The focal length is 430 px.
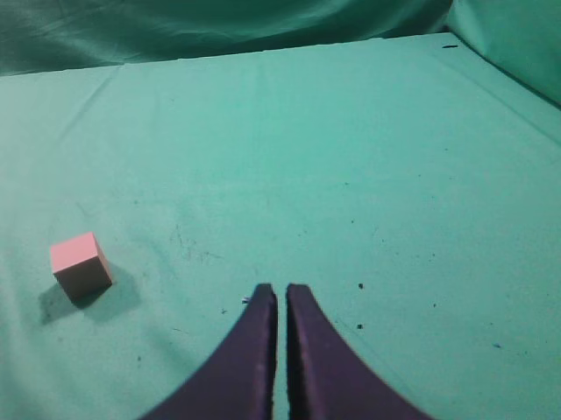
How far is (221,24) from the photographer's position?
71.0 centimetres

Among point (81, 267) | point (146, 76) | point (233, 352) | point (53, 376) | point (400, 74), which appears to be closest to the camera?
point (233, 352)

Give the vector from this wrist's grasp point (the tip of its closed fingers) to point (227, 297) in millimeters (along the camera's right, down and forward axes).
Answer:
(-37, 46, 175)

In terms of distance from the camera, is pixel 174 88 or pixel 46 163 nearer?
pixel 46 163

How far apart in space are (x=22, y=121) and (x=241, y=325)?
605mm

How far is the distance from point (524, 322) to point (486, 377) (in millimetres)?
47

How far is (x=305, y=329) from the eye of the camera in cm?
8.9

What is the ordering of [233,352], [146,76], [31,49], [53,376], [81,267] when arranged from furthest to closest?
1. [31,49]
2. [146,76]
3. [81,267]
4. [53,376]
5. [233,352]

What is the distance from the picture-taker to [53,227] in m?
0.381

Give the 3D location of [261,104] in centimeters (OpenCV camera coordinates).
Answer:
(-2.6, -11.1, 53.4)

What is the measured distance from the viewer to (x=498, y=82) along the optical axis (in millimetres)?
509

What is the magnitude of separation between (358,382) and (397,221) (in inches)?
10.92

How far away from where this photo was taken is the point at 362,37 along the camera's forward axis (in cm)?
70.7

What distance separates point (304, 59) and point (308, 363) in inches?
24.15

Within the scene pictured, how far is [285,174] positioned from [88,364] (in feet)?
0.729

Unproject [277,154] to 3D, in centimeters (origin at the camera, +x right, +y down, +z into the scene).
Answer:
(-0.5, -4.0, 43.5)

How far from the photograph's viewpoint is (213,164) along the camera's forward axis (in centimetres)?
43.5

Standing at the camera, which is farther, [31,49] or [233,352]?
[31,49]

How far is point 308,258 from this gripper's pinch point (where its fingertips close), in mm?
198

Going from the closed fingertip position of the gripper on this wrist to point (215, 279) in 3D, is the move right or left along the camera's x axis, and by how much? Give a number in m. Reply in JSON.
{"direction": "left", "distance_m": 0.047}

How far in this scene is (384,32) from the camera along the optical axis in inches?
27.63

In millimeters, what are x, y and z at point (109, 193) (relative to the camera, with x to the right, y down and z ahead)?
(-166, 0, 413)

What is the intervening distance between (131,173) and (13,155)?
0.170 metres

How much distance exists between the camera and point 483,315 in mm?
264

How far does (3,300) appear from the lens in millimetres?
317

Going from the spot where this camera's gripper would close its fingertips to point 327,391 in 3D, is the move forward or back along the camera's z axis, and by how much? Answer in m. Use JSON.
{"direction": "back", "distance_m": 0.053}
